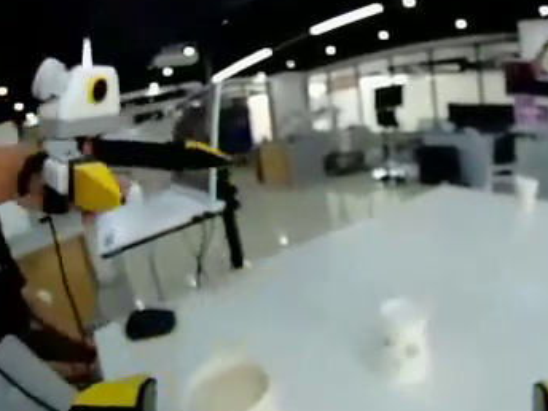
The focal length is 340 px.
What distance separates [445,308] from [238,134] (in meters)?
5.56

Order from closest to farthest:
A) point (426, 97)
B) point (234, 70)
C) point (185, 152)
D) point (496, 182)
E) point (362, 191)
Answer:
point (185, 152), point (496, 182), point (362, 191), point (426, 97), point (234, 70)

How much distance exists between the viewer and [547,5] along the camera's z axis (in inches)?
111.84

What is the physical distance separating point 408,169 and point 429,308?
461.5cm

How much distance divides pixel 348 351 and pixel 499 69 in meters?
5.60

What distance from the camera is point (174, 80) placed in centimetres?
580.0

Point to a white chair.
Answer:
[5, 391]

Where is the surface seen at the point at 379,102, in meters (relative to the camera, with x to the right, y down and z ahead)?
(1.465, -1.505, 4.529)

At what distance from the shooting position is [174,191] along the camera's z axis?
0.91 metres

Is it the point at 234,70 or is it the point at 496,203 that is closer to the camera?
the point at 496,203

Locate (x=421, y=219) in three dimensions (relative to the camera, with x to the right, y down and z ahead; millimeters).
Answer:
(401, 33, 860)

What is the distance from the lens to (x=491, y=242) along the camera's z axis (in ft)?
2.04

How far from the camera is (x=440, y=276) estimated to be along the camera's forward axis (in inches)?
21.12

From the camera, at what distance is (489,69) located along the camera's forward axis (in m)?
4.27

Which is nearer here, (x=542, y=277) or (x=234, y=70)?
(x=542, y=277)

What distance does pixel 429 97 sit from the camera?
490.8 centimetres

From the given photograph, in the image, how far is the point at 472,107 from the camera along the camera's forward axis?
425.5cm

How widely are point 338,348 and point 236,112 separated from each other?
5650mm
